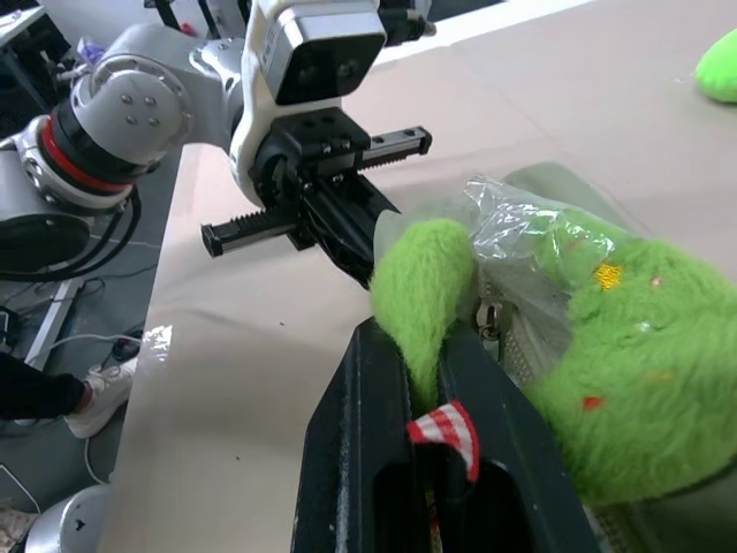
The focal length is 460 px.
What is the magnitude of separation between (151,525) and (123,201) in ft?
0.653

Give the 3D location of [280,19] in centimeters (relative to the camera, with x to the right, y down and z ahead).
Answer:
(-2.9, -9.2, 16.2)

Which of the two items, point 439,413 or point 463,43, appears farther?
point 463,43

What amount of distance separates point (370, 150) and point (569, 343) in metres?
0.144

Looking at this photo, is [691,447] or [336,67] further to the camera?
[336,67]

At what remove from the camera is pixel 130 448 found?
0.944 ft

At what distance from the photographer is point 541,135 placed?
417 millimetres

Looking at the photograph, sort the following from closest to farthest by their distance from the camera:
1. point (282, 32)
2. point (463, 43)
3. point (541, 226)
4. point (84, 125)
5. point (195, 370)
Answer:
point (541, 226) < point (282, 32) < point (84, 125) < point (195, 370) < point (463, 43)

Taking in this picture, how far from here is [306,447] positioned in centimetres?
6.3

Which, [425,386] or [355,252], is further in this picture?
[355,252]

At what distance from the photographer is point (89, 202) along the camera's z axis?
27.6 cm

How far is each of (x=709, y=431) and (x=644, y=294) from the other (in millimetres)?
21

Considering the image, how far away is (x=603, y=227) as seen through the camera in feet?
0.280

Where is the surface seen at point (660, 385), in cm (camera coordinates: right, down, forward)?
(4.1, 1.5, 6.3)

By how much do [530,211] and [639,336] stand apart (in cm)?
4.4

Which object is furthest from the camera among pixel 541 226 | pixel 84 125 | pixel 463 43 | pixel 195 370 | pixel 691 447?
pixel 463 43

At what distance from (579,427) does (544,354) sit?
1.24 inches

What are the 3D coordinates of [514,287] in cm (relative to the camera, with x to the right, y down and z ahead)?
(3.3, 0.2, 10.0)

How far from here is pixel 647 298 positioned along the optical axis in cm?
7.1

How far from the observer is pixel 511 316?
0.338 ft

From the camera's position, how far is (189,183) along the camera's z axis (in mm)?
510

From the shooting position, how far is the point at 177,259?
41.6 cm

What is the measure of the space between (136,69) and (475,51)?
1.546ft
